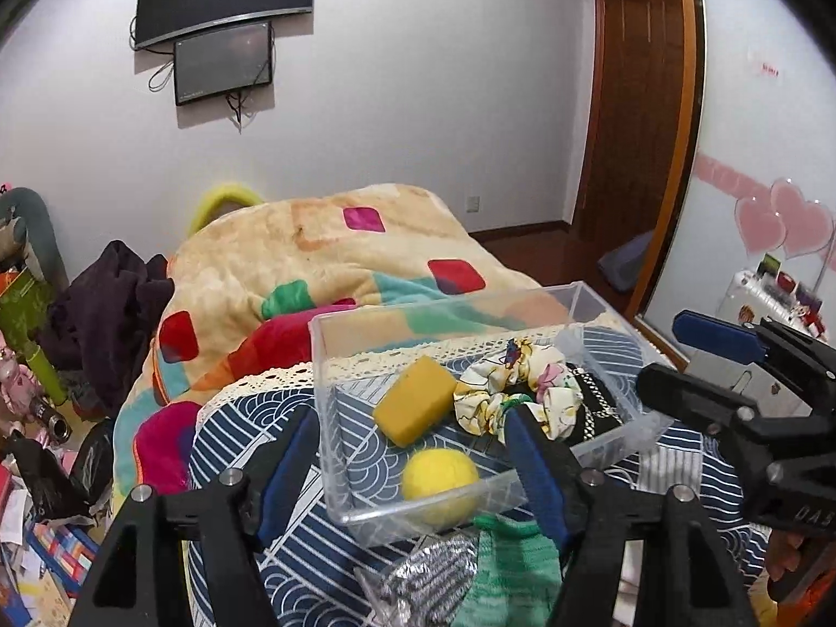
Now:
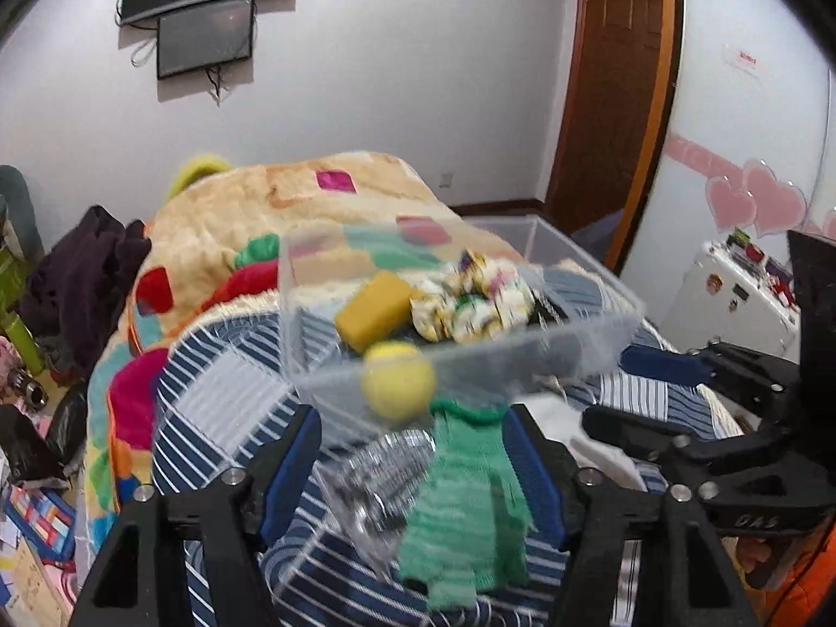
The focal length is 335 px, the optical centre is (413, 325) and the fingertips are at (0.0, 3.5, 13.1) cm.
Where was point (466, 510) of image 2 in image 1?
[505, 623]
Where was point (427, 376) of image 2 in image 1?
[471, 483]
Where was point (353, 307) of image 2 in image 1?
[394, 400]
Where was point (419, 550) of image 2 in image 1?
out of view
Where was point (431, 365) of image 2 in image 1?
[474, 472]
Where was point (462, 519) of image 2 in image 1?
out of view
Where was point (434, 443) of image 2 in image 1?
[478, 555]
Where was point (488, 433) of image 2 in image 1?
[530, 544]
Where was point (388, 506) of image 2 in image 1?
[431, 614]
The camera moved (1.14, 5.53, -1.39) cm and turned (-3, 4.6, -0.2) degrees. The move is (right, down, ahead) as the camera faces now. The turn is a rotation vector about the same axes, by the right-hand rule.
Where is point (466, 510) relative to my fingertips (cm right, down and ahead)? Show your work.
In image 1: (505, 623)
Lens distortion: too large to triangulate
Depth ~ 12.8 cm
Right of the camera ~ 2.3 cm
Down from the camera ~ 8.1 cm
Offset = (right, down, depth) - fingertips = (2.3, 8.1, 12.8) - (0.0, 3.5, 13.1) = (2.3, 4.6, -0.3) cm
If I closed now, would that point be between the fingertips? no
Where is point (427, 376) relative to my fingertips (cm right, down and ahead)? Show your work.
In image 1: (471, 483)
Lens distortion: too large to triangulate
Depth ~ 17.6 cm
Right of the camera = (x - centre x) * depth / focal length = (427 - 413) * 17.6 / 335 = 0.7 cm
Down from the camera = (y - centre y) * depth / focal length = (376 - 325) * 17.6 / 335 = 2.7 cm
Offset = (right, down, depth) - fingertips = (0.7, 2.7, 17.6) - (0.0, 3.5, 13.1) = (0.7, -0.8, 4.5) cm
If I closed now, would that point be between the fingertips? no
